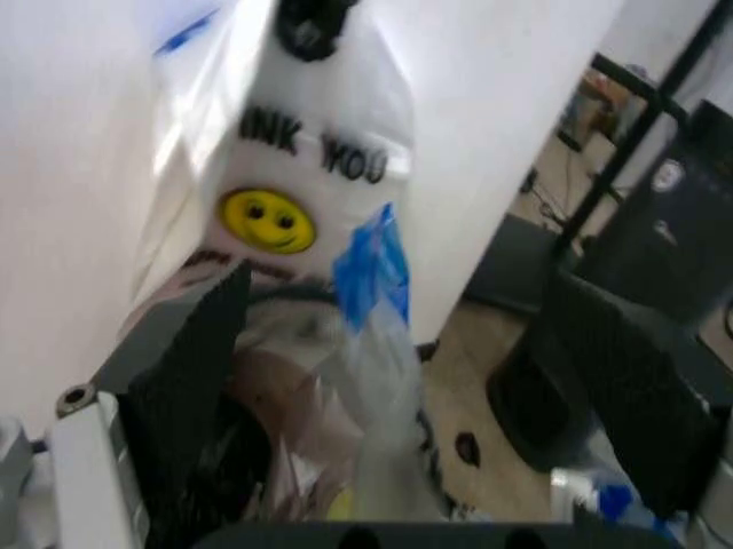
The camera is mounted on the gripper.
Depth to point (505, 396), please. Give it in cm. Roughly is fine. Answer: 86 centimetres
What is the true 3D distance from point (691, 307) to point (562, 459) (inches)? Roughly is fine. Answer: 14 inches
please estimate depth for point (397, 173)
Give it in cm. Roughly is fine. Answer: 47 centimetres
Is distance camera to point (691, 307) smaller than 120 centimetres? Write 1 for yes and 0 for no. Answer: 1
